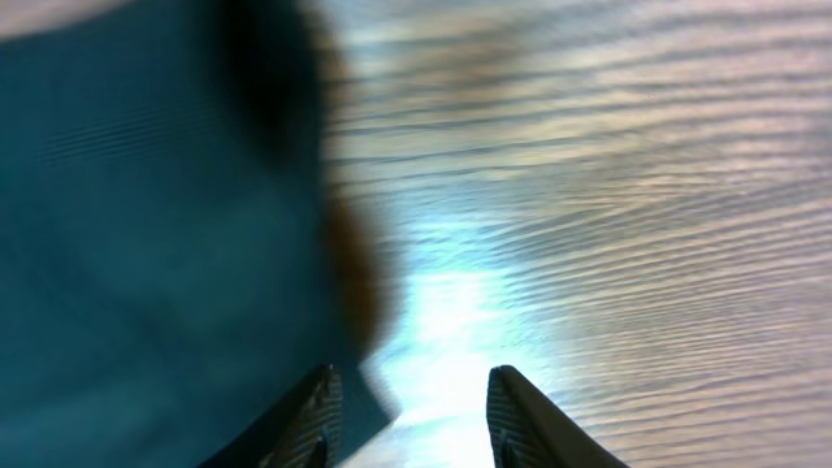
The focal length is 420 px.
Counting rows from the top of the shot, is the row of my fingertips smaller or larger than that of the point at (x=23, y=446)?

Smaller

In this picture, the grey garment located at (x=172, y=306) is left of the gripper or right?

Left

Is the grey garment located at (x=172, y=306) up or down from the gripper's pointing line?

Down

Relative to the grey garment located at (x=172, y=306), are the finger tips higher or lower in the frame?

Lower

